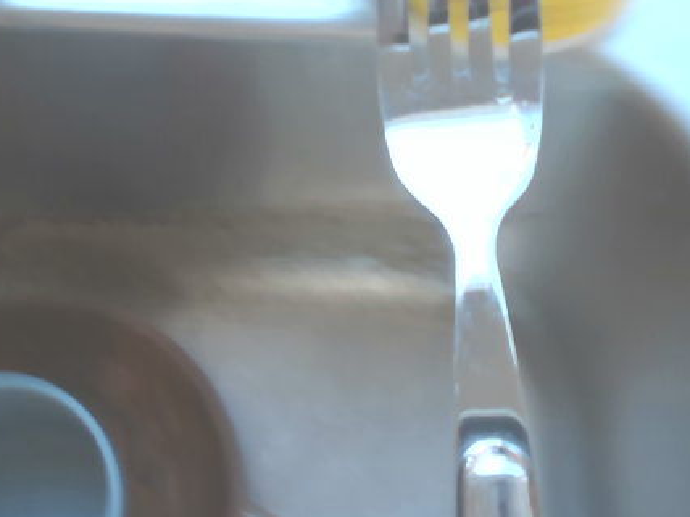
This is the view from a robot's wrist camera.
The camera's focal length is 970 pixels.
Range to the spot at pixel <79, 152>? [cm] 38.7 cm.
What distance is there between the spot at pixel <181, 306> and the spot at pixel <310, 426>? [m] 0.085 m.
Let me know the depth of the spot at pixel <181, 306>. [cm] 46.9 cm.
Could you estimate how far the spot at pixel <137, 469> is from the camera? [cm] 43.6 cm.
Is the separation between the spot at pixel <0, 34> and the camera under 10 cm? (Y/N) N.
